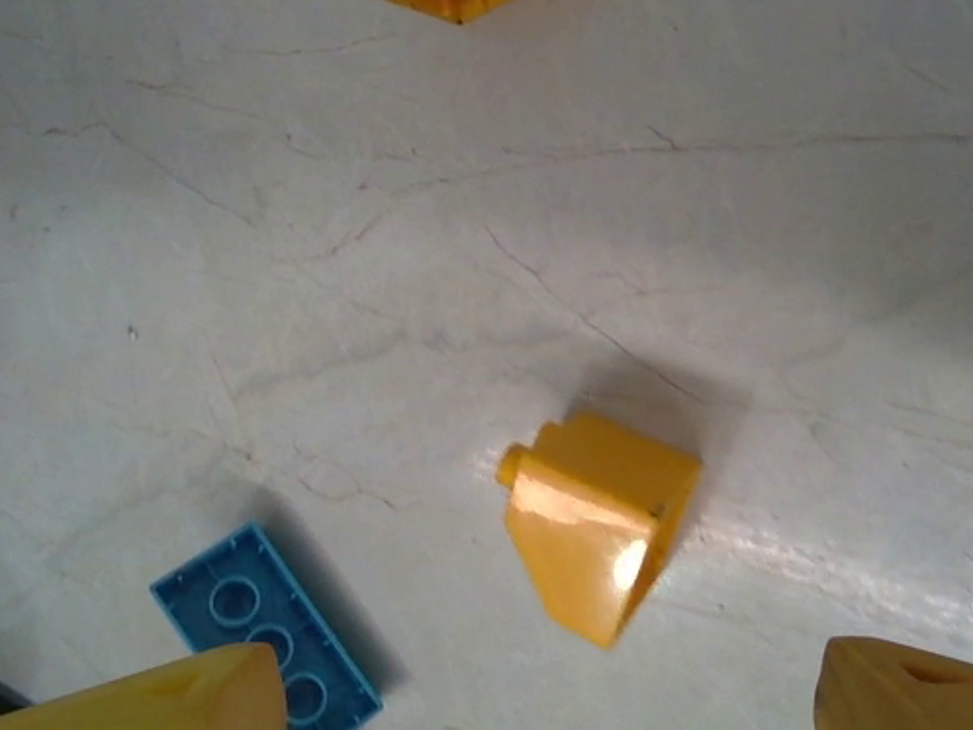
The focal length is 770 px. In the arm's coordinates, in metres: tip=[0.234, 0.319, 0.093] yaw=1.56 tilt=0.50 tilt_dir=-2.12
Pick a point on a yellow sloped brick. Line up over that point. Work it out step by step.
Yellow sloped brick: at (600, 519)
Going straight down, the gripper lands at: (668, 530)
Error right in the image ≈ -0.012 m
Error up in the image ≈ 0.001 m
Image right, in the arm's axes = (cos(yaw), sin(yaw)) = (cos(1.56), sin(1.56)) = (0.011, 1.000)
Image up, in the arm's axes = (-sin(yaw), cos(yaw)) = (-1.000, 0.011)
Move = error right * image right + error up * image up = -0.012 * (0.011, 1.000) + 0.001 * (-1.000, 0.011) = (-0.001, -0.012) m
Goal = tip + move = (0.234, 0.319) + (-0.001, -0.012) = (0.233, 0.307) m
Distance to move = sqrt((-0.001)^2 + (-0.012)^2) = 0.012 m
Lined up already (within 0.02 m)? 0.012 < 0.02, so yes
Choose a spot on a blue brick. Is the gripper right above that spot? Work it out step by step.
Blue brick: at (267, 627)
Going straight down, the gripper lands at: (668, 530)
Error right in the image ≈ -0.114 m
Error up in the image ≈ -0.051 m
Image right, in the arm's axes = (cos(yaw), sin(yaw)) = (cos(1.56), sin(1.56)) = (0.011, 1.000)
Image up, in the arm's axes = (-sin(yaw), cos(yaw)) = (-1.000, 0.011)
Move = error right * image right + error up * image up = -0.114 * (0.011, 1.000) + (-0.051) * (-1.000, 0.011) = (0.050, -0.115) m
Goal = tip + move = (0.234, 0.319) + (0.050, -0.115) = (0.284, 0.204) m
Distance to move = sqrt(0.050^2 + (-0.115)^2) = 0.125 m
Lined up (within 0.02 m)? 0.125 >= 0.02, so no
